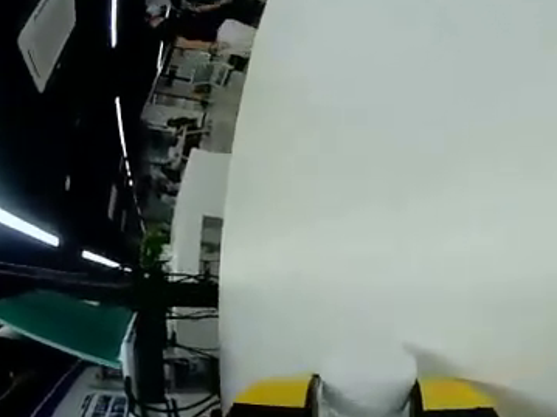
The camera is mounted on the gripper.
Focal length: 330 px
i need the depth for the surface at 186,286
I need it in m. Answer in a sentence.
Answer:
The surface at 186,286 has a depth from the camera of 0.55 m.
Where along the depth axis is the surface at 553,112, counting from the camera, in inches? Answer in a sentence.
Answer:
The estimated depth of the surface at 553,112 from the camera is 3 in.
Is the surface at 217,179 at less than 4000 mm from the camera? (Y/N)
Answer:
Y.
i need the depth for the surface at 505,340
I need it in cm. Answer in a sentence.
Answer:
From where the picture was taken, the surface at 505,340 is about 8 cm away.
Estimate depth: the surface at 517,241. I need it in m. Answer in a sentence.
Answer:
The distance between the lens and the surface at 517,241 is 0.08 m.
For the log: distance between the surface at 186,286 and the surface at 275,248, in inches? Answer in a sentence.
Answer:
A straight line from the surface at 186,286 to the surface at 275,248 would be 13 in long.
